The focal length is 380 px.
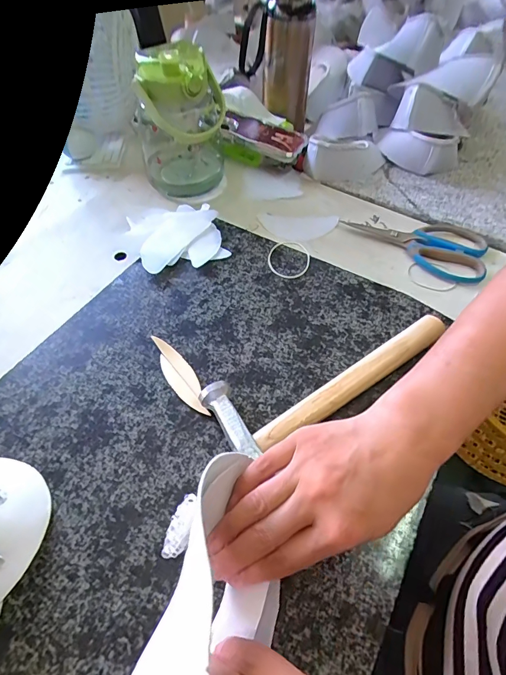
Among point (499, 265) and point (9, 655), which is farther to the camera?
point (499, 265)

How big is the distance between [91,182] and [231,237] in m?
0.292

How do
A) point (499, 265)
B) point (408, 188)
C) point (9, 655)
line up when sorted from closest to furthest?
1. point (9, 655)
2. point (499, 265)
3. point (408, 188)

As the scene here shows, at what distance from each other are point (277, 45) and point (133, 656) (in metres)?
0.778

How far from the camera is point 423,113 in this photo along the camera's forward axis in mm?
609

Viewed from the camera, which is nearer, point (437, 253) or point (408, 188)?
point (437, 253)

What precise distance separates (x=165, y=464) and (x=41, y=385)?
14.9cm

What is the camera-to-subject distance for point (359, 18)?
1.046 metres

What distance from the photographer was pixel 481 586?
0.922 ft

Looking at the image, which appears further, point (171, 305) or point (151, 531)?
point (171, 305)

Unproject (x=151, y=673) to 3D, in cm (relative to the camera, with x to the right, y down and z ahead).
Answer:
(-5.1, 16.9, 19.1)

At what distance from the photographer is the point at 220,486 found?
26.5cm

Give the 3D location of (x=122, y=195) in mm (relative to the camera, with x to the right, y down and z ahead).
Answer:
(-197, -214, 574)

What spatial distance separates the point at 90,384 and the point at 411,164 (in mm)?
556

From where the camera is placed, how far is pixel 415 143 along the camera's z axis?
57.1 centimetres

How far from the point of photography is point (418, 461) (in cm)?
24.8

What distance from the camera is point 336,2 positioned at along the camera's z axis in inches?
41.72

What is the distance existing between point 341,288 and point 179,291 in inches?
7.30

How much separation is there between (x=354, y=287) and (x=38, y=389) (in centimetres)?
34.5

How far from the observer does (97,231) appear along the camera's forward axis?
516 mm

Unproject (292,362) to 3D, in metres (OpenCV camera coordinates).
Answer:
(0.040, 0.025, 0.379)

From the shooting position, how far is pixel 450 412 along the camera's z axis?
252 mm

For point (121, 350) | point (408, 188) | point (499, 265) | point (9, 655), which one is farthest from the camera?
point (408, 188)
